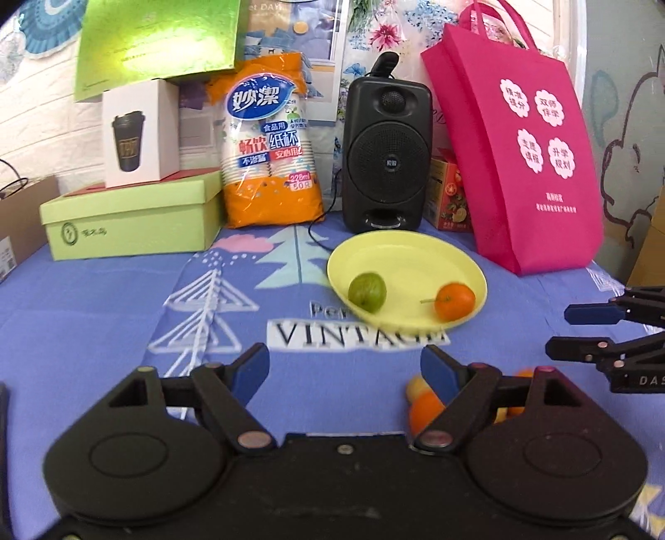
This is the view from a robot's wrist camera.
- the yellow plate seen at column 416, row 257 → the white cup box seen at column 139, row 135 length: 446 mm
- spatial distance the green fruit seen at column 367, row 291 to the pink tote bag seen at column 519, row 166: 315 mm
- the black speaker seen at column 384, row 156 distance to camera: 422 mm
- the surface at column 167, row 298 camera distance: 316 mm
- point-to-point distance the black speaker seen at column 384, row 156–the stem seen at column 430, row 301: 220 mm
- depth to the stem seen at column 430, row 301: 343 mm
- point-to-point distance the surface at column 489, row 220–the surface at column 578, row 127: 320 mm
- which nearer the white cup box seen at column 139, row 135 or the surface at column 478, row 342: The surface at column 478, row 342
